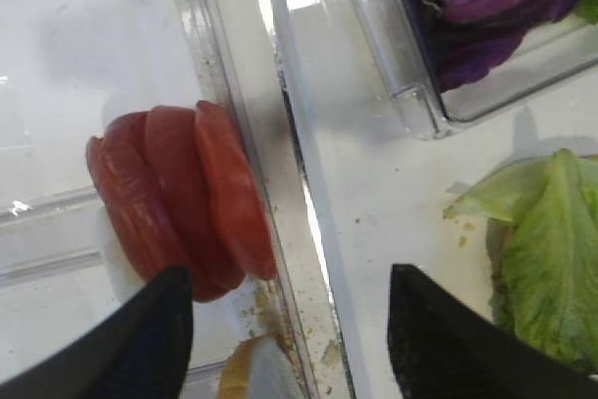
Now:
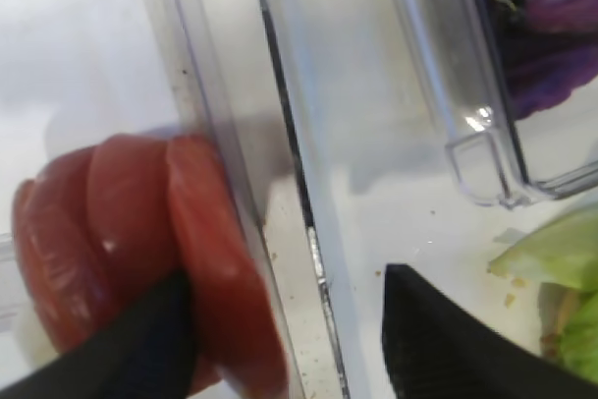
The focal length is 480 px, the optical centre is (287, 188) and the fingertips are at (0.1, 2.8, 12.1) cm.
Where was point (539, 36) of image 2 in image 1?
[460, 30]
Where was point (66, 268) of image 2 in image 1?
[133, 179]
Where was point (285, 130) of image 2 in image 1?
[281, 96]
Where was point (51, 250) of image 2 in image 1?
[122, 168]
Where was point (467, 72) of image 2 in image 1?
[408, 56]
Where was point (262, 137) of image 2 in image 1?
[265, 112]
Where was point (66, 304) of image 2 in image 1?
[133, 204]
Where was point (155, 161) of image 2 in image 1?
[190, 124]
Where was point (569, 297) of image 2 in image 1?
[507, 232]
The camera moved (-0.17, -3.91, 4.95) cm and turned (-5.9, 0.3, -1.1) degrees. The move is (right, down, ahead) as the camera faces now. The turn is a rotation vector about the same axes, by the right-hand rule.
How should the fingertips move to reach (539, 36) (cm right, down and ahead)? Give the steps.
In image 1: (460, 30)
Lens distortion: small
With the camera's turn undone = (460, 30) rotated by (5.9, -0.3, 1.1) degrees = (468, -23)
Parallax in x = 468 - 539 = -71 px
Pixels from centre = 468 - 287 = 181 px
Depth = (focal length * move right - pixels from centre * move ahead) / parallax = (480 * (-0.17) - 181 * 4.95) / (-71) = (-81.6 - 895.95) / (-71) = -977.55 / (-71) = 13.8 cm
Right of the camera = (x - centre x) * depth / focal length = (539 - 287) * 13.8 / 480 = 7.2 cm
Down from the camera = (y - centre y) * depth / focal length = (36 - 188) * 13.8 / 480 = -4.4 cm
From the fingertips = (right, down, depth) - fingertips = (7.2, -4.4, 13.8) - (0.1, 2.8, 12.1) = (7.1, -7.2, 1.7) cm
Between the fingers? no
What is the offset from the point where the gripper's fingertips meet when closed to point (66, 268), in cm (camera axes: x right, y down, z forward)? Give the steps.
In image 1: (133, 179)
Lens distortion: small
With the camera's turn undone = (133, 179) rotated by (5.9, -0.3, 1.1) degrees = (130, 126)
Parallax in y = 126 - 268 = -142 px
Pixels from centre = 126 - 188 = -62 px
Depth = (focal length * move down - pixels from centre * move ahead) / parallax = (480 * (-3.91) - (-62) * 4.95) / (-142) = (-1876.8 - (-306.9)) / (-142) = -1569.9 / (-142) = 11.1 cm
Right of the camera = (x - centre x) * depth / focal length = (66 - 287) * 11.1 / 480 = -5.1 cm
Down from the camera = (y - centre y) * depth / focal length = (268 - 188) * 11.1 / 480 = 1.9 cm
From the fingertips = (right, down, depth) - fingertips = (-5.1, 1.9, 11.1) - (0.1, 2.8, 12.1) = (-5.2, -0.9, -1.0) cm
Between the fingers? no
